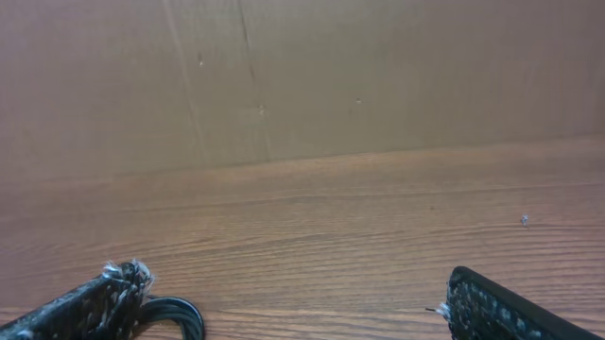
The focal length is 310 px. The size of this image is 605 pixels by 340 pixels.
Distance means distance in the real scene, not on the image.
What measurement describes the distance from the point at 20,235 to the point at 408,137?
73.1 centimetres

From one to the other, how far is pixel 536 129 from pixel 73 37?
2.986 ft

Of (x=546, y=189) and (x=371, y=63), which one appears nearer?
(x=546, y=189)

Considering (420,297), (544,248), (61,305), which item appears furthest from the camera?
(544,248)

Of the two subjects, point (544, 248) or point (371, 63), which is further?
point (371, 63)

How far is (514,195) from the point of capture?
421 mm

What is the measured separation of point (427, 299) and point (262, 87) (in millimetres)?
460

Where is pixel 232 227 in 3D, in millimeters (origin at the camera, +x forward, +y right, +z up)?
(457, -101, -87)

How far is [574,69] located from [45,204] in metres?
1.036

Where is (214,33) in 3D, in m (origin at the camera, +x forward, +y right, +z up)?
(0.566, -0.159, 0.251)

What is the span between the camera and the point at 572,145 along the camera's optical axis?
524 mm

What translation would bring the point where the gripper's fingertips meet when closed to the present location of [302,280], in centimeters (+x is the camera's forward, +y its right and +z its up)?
(24.7, 0.4, -9.0)

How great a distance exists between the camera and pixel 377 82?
1.864 feet

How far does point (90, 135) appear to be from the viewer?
68.8cm

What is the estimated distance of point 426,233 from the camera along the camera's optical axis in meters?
0.380

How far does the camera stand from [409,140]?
60.6cm

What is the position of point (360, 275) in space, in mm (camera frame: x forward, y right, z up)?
(336, 67, -117)

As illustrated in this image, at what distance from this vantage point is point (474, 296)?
82mm

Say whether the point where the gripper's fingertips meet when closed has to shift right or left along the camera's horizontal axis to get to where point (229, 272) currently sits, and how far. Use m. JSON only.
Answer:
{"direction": "left", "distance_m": 0.085}

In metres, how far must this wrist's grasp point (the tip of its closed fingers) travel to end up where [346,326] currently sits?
0.223

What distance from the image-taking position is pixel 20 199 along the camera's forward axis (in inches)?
26.91

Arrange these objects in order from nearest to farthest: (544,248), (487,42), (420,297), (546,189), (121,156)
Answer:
(420,297), (544,248), (546,189), (487,42), (121,156)

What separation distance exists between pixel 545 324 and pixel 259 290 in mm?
310

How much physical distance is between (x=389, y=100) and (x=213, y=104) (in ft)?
1.146

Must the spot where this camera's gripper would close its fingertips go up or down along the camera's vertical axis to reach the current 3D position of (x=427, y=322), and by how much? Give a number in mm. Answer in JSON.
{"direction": "down", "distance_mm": 104}

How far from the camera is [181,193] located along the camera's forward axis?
1.927 feet
